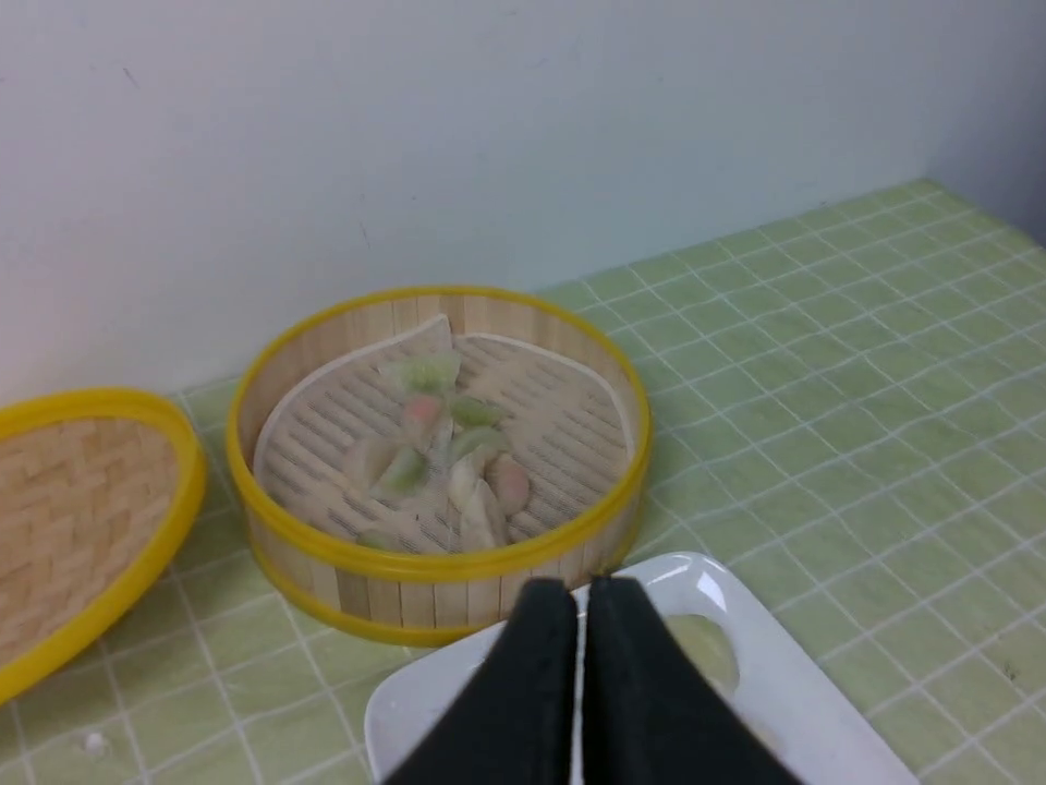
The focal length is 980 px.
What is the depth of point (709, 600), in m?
0.57
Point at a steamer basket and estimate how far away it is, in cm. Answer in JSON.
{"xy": [421, 598], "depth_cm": 52.5}
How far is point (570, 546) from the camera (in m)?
0.54
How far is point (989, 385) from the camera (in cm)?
76.3
